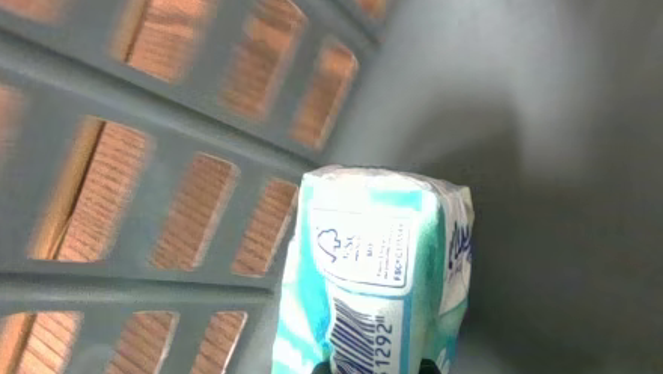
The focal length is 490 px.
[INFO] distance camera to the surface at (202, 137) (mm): 100
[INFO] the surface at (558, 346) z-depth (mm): 110
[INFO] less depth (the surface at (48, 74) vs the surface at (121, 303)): surface at (48, 74)
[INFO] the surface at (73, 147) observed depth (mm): 82
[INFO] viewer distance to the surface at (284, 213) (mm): 129
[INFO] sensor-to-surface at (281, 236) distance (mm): 131
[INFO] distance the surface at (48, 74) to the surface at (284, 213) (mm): 66
